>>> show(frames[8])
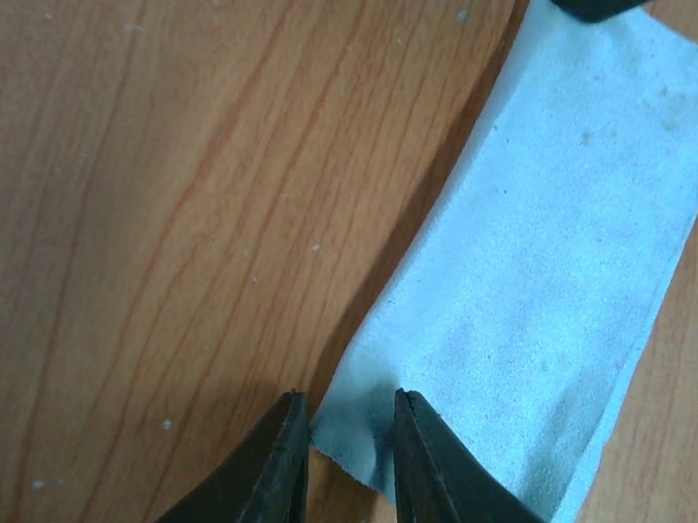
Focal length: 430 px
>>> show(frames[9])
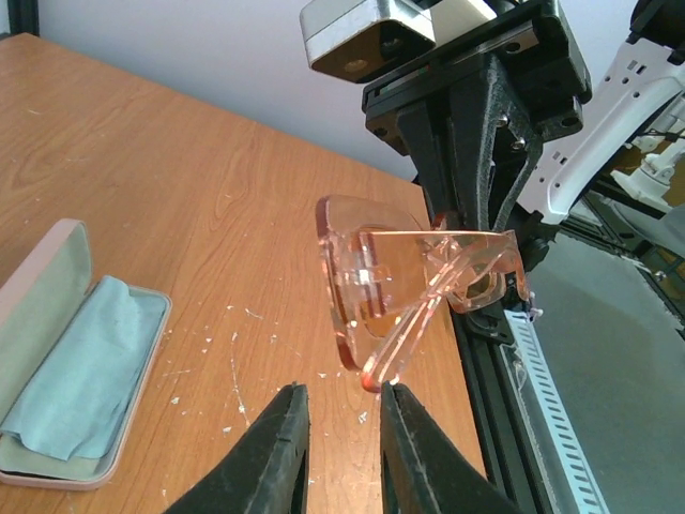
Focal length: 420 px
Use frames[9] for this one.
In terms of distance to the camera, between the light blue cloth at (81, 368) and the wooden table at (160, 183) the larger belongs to the wooden table.
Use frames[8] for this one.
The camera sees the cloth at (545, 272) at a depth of 11cm.
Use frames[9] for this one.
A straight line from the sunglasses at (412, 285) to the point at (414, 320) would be 1cm long.
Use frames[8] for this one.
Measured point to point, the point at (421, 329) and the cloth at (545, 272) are 4cm apart.
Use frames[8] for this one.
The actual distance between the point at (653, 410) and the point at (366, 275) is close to 8cm.
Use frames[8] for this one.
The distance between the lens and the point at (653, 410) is 11cm.
